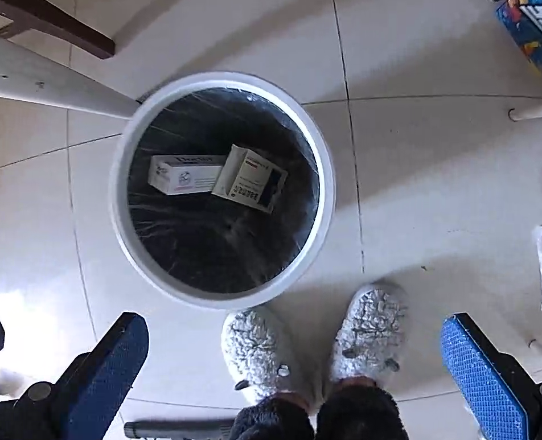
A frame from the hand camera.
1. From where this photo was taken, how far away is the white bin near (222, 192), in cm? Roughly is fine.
~46 cm.
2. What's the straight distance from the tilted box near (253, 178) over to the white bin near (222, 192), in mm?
~50 mm.
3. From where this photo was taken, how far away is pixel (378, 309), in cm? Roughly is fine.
~56 cm.
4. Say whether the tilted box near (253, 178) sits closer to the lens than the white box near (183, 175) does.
No.
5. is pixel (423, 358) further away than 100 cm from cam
No.
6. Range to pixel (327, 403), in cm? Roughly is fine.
~52 cm.
